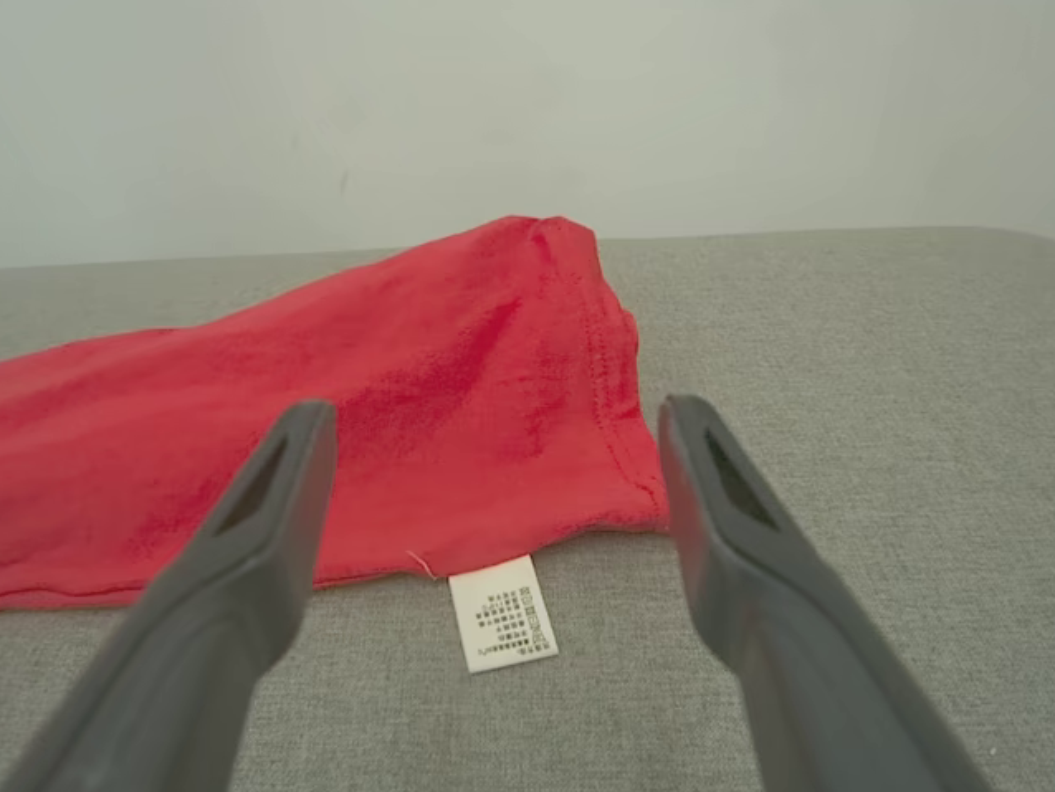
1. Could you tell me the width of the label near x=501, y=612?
I'd put it at 2.6 centimetres.
